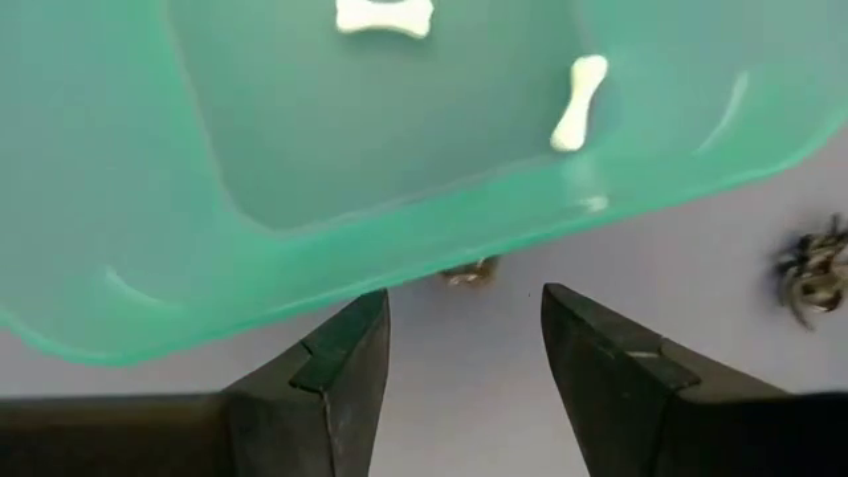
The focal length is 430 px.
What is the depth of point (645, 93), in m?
0.123
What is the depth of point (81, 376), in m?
0.134
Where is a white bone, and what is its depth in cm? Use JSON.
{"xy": [590, 66], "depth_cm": 11.6}
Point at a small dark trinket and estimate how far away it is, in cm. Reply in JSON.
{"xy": [814, 272], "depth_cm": 12.7}
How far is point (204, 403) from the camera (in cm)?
3.6
